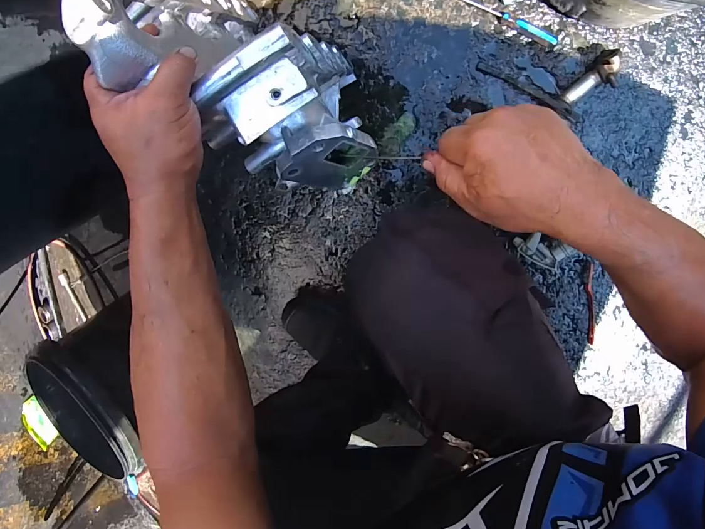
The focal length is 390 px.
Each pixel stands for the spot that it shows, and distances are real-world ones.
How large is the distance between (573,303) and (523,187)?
1.639ft

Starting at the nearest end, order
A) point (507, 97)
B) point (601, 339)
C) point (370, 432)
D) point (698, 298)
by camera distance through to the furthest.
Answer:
point (698, 298) < point (507, 97) < point (601, 339) < point (370, 432)

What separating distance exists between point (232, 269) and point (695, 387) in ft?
2.460

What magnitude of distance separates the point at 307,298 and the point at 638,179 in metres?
0.613

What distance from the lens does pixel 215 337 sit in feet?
0.858

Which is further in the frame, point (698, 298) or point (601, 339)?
point (601, 339)

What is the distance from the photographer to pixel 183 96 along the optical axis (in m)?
0.212

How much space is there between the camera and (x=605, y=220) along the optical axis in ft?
0.675

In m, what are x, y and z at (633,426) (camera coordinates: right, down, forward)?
(0.347, 0.210, 0.360)

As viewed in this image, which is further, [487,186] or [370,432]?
[370,432]

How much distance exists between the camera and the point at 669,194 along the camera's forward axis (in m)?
0.488

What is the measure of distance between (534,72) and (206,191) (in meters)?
0.608

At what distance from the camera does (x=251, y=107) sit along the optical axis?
25.7 centimetres

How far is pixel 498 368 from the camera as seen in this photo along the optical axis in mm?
317

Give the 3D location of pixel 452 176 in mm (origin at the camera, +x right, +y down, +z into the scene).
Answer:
(71, -64, 267)

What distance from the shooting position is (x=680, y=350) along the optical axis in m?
0.211

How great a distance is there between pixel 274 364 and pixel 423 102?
62.2 centimetres

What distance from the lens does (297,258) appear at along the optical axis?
0.707 m

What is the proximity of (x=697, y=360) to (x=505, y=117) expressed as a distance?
0.242m

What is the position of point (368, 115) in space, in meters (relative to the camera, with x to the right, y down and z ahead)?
(0.020, -0.234, 0.577)

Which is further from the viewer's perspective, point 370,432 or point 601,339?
point 370,432

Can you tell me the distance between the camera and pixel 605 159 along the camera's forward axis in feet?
1.656

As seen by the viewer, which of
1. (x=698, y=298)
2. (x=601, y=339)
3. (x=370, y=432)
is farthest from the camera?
(x=370, y=432)
